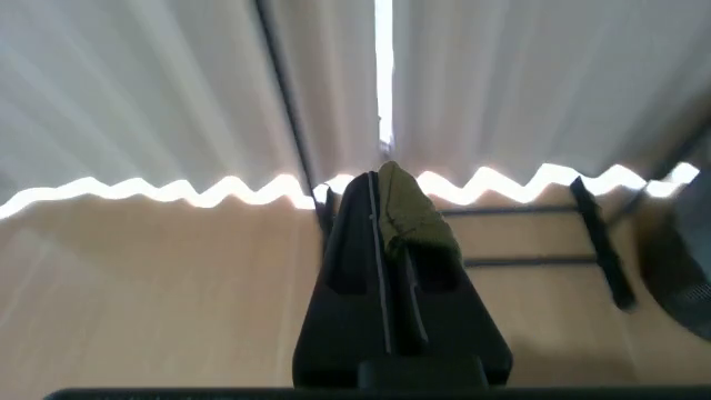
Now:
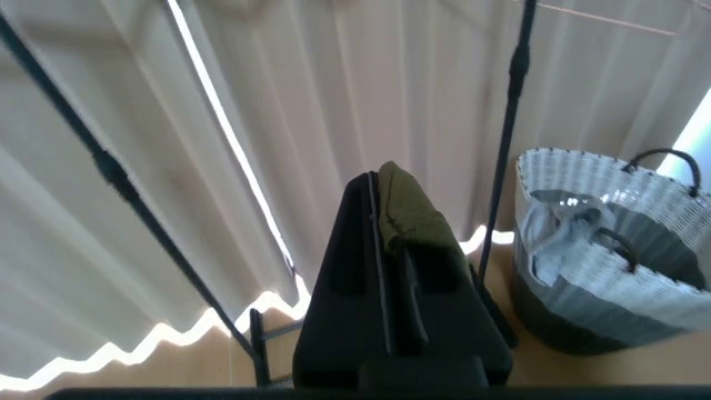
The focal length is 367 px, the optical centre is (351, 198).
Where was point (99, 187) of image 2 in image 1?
out of view
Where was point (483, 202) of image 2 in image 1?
[651, 132]
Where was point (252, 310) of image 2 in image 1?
[329, 188]
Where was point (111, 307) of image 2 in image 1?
[190, 142]
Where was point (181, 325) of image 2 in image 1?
[254, 182]
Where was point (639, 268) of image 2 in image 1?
out of view
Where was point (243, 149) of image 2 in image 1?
out of view
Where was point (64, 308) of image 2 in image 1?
[146, 128]
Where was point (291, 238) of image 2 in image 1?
[401, 111]
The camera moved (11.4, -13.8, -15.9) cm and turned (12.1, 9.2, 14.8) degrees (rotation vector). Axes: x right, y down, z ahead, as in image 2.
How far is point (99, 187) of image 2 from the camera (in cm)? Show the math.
Same point in image 1: out of view, so can't triangulate
Depth ≈ 79.1 cm
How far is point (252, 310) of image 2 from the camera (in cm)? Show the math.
Same point in image 1: (329, 188)
Lens distortion: small
With the camera's turn undone = (329, 188) rotated by (-12.1, -9.2, -14.8) degrees = (277, 280)
Disparity in y = 280 - 310 = -30 px
Pixels from centre = 280 - 198 = 82 px
Depth = (focal length · move down - pixels from centre · move ahead) / disparity = (367 · (-13.8) - 82 · (-15.9)) / (-30) = (-5064.6 - (-1303.8)) / (-30) = -3760.8 / (-30) = 125.4 cm
